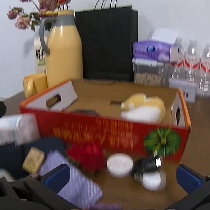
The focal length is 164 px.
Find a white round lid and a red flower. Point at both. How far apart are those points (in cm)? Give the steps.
White round lid: pixel (119, 164), depth ≈ 25.1 cm
Red flower: pixel (88, 157), depth ≈ 22.7 cm
Difference in the image plane ≈ 4.6 cm
Depth difference = 25.1 - 22.7 = 2.4 cm
Straight-line distance = sqrt(difference in the image plane^2 + depth difference^2) = sqrt(4.6^2 + 2.4^2) = 5.2 cm
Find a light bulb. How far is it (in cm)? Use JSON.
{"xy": [151, 173], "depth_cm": 22.8}
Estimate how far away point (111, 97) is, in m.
0.483
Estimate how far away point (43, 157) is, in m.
0.209
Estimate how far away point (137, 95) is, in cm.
39.5
